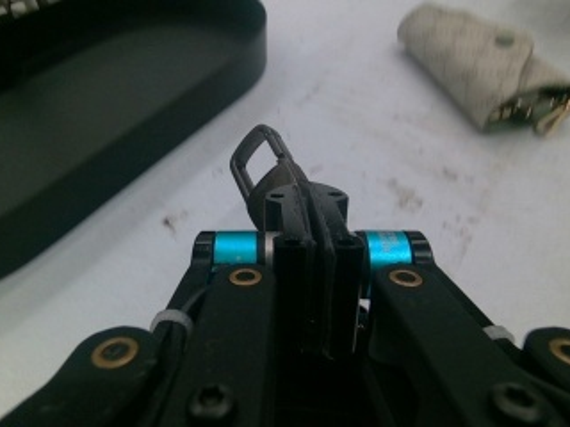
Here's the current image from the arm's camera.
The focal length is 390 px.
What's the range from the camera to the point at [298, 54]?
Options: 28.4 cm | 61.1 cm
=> 28.4 cm
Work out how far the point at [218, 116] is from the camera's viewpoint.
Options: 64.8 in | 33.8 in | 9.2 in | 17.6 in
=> 9.2 in
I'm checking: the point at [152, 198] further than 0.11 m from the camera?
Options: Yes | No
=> Yes
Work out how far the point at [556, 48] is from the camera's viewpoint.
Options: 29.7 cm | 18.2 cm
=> 29.7 cm
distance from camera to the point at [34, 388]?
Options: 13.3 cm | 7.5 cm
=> 13.3 cm
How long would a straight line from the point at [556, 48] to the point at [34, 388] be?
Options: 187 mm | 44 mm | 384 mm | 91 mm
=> 384 mm
